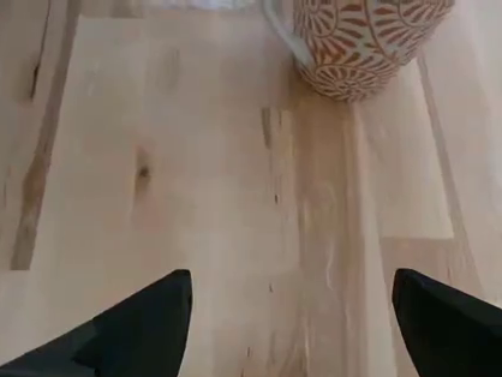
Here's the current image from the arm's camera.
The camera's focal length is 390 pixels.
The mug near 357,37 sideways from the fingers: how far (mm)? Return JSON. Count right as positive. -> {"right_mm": 36}
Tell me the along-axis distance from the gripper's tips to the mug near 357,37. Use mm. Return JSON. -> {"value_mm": 106}
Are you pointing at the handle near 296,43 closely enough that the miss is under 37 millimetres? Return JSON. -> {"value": false}
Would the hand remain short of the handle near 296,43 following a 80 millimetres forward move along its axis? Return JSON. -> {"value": true}
